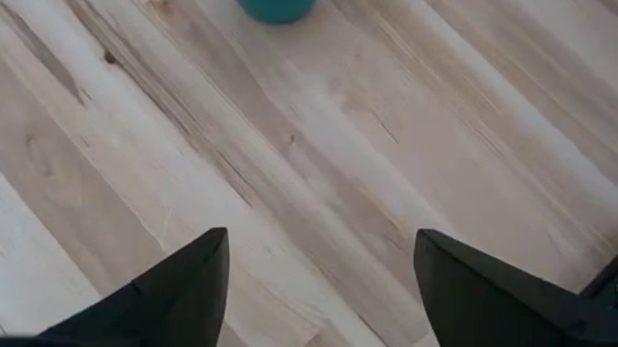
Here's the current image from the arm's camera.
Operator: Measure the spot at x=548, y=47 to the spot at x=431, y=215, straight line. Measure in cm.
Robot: 12.8 cm
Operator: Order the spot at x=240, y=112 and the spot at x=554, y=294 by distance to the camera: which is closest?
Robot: the spot at x=554, y=294
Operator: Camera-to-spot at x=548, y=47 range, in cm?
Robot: 26.6 cm
